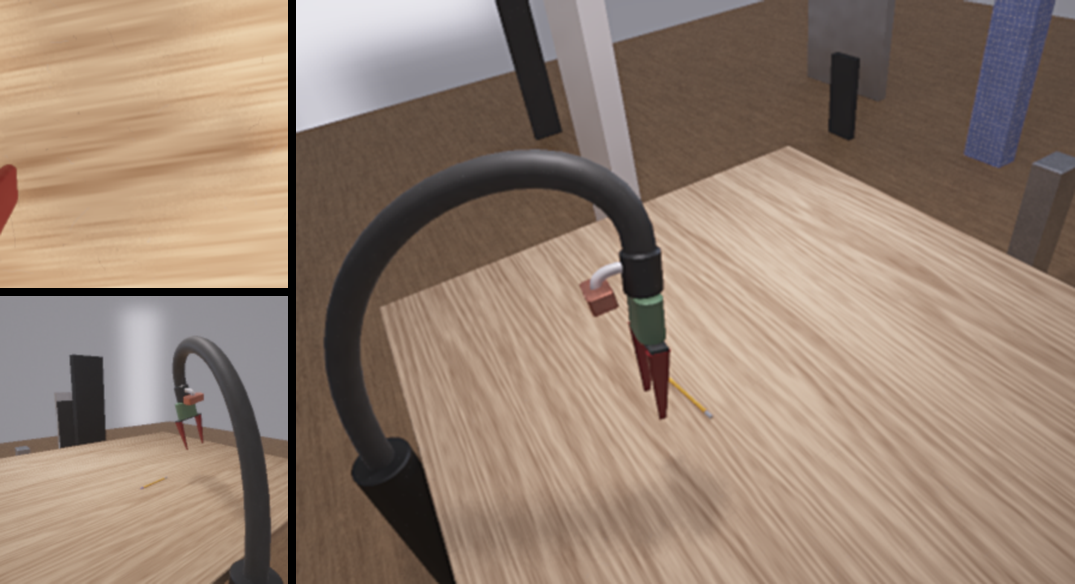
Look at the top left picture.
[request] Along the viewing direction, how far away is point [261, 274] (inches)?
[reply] 12.0 in.
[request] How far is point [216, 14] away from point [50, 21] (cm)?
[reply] 8.0 cm.
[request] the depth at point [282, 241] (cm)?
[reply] 30.1 cm.
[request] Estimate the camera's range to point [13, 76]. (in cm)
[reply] 32.5 cm.
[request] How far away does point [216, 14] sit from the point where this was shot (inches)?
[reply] 11.7 in.
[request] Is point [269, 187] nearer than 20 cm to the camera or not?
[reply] No.
